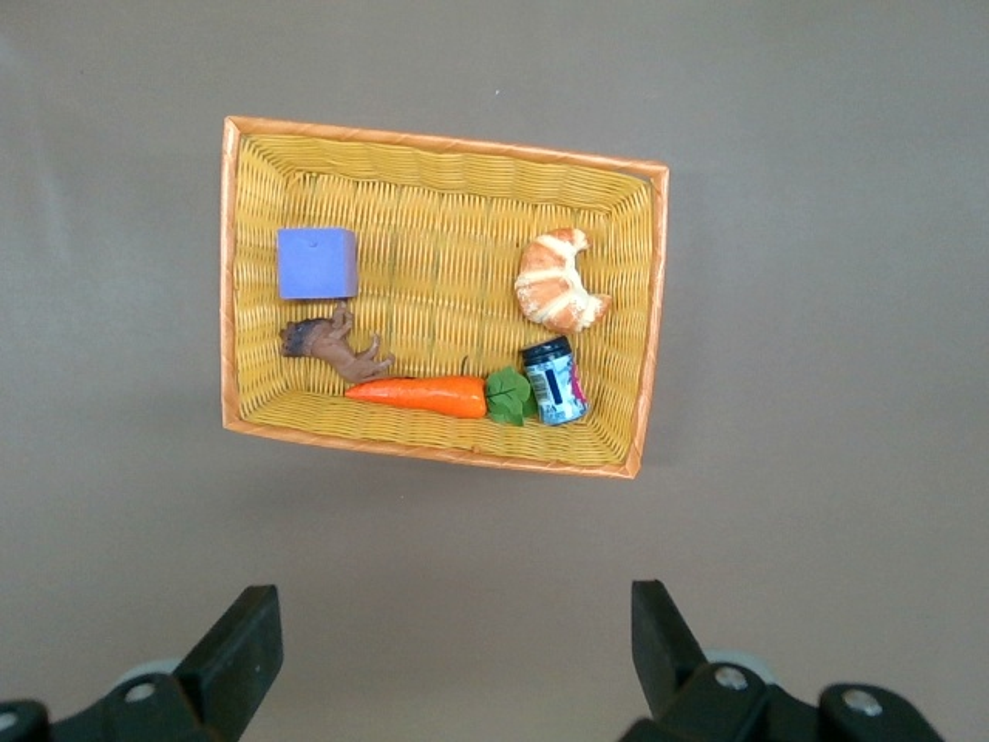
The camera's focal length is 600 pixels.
### How broad is the yellow basket? Use millimetres.
397 mm

### How far off is the yellow basket from whoever took this picture? Use millimetres.
541 mm

